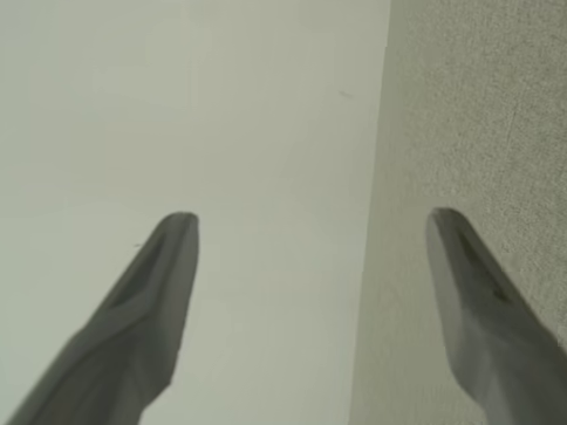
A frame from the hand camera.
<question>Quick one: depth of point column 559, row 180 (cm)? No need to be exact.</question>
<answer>19 centimetres</answer>
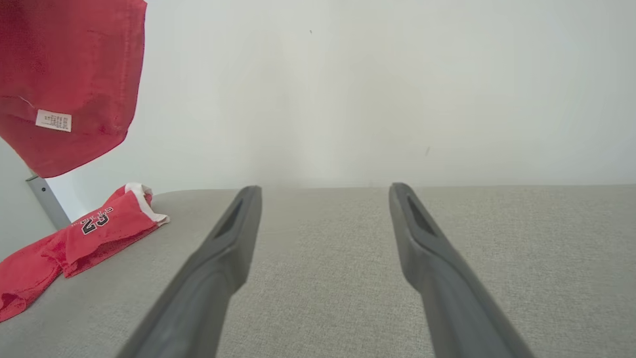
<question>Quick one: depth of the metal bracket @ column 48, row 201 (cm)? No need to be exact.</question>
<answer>109 centimetres</answer>
